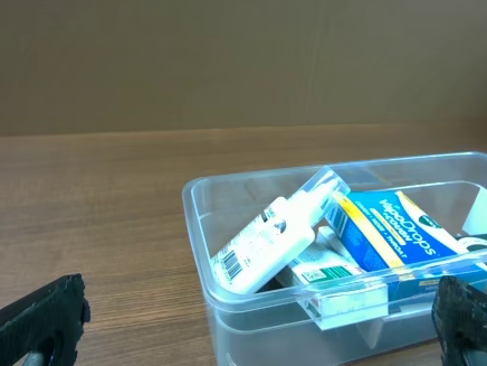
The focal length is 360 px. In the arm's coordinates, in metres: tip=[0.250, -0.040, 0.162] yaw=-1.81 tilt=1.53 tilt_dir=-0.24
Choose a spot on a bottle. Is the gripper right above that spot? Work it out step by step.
Bottle: pixel (277, 235)
Spot straight below the gripper: below the picture
Error right in the picture ≈ 0.019 m
Error up in the picture ≈ 0.147 m
Picture right, in the arm's axes = (cos(yaw), sin(yaw)) = (cos(-1.81), sin(-1.81)) = (-0.237, -0.972)
Picture up, in the arm's axes = (-sin(yaw), cos(yaw)) = (0.972, -0.237)
Move = error right × picture right + error up × picture up = 0.019 × (-0.237, -0.972) + 0.147 × (0.972, -0.237) = (0.138, -0.053) m
Goal = tip + move = (0.250, -0.040) + (0.138, -0.053) = (0.388, -0.093) m
Distance to move = √(0.138² + (-0.053)²) = 0.148 m
Lined up (within 0.02 m)? 0.148 ≥ 0.02, so no
